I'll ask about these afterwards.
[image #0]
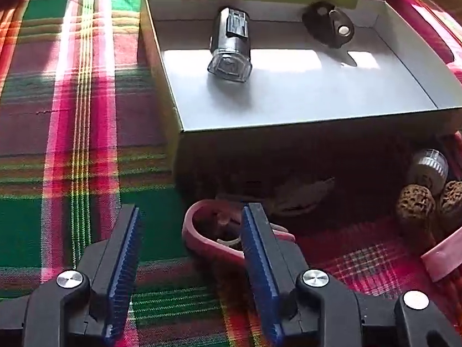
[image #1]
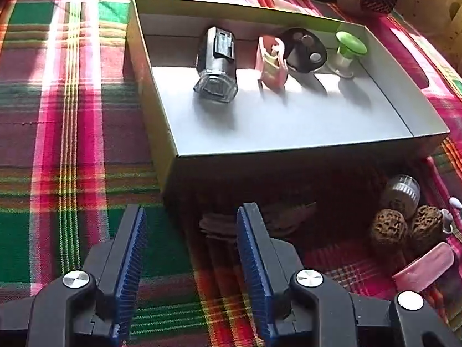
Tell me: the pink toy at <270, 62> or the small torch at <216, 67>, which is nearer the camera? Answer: The small torch.
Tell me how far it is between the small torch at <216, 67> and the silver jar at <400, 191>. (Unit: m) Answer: 0.146 metres.
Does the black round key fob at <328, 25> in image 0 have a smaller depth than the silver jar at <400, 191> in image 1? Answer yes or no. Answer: No.
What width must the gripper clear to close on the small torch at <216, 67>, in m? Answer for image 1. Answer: 0.027 metres.
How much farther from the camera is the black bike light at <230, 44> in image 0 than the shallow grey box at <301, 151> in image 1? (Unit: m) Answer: 0.044 metres.
